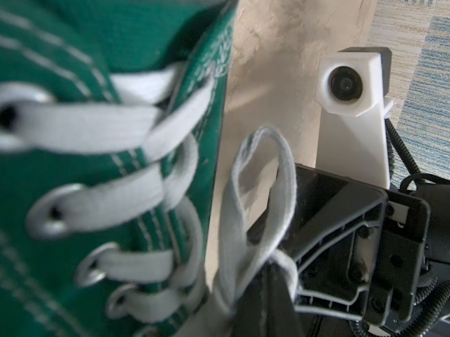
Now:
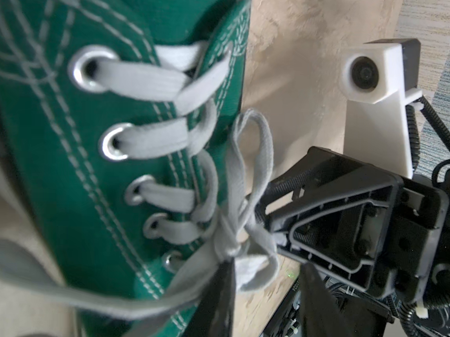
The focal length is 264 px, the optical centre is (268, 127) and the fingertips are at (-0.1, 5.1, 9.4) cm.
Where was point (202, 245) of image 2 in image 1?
[188, 318]
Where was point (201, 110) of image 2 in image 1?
[177, 150]
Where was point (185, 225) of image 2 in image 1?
[162, 295]
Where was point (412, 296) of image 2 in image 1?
[406, 315]
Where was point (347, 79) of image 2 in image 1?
[326, 90]
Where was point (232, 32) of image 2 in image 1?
[215, 51]
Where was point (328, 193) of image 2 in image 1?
[324, 224]
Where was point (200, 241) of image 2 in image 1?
[183, 312]
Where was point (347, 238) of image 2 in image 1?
[340, 265]
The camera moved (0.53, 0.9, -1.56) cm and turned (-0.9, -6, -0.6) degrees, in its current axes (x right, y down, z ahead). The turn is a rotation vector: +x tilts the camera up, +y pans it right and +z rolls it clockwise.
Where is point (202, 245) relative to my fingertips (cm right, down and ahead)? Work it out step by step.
In image 1: (188, 318)
Lens distortion: small
With the camera's turn undone = (188, 318) rotated by (0.9, 6, 0.6) degrees = (216, 306)
Disparity in y = 306 - 245 = 61 px
Pixels from centre = 306 - 127 = 179 px
Depth = (focal length × move down - pixels from centre × move ahead) / disparity = (264 × 0.9 - 179 × (-1.56)) / 61 = (237.6 - (-279.24)) / 61 = 516.84 / 61 = 8.5 cm
Right of the camera ≈ -2.1 cm
Down from the camera ≈ 3.6 cm
Offset = (right, down, depth) - fingertips = (-2.1, 3.6, 8.5) - (-0.1, 5.1, 9.4) = (-2.0, -1.5, -0.9) cm
Would closing now pinch that exact spot? maybe
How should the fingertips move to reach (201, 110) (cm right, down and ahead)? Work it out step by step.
In image 1: (177, 150)
Lens distortion: small
With the camera's turn undone = (177, 150) rotated by (0.9, 6, 0.6) degrees = (207, 144)
Disparity in y = 144 - 110 = 34 px
Pixels from centre = 144 - 127 = 17 px
Depth = (focal length × move down - pixels from centre × move ahead) / disparity = (264 × 0.9 - 17 × (-1.56)) / 34 = (237.6 - (-26.52)) / 34 = 264.12 / 34 = 7.8 cm
Right of the camera = (x - centre x) × depth / focal length = (201 - 268) × 7.8 / 264 = -2.0 cm
Down from the camera = (y - centre y) × depth / focal length = (110 - 127) × 7.8 / 264 = -0.5 cm
Offset = (right, down, depth) - fingertips = (-2.0, -0.5, 7.8) - (-0.1, 5.1, 9.4) = (-1.9, -5.6, -1.6) cm
Would closing now pinch that exact spot? no
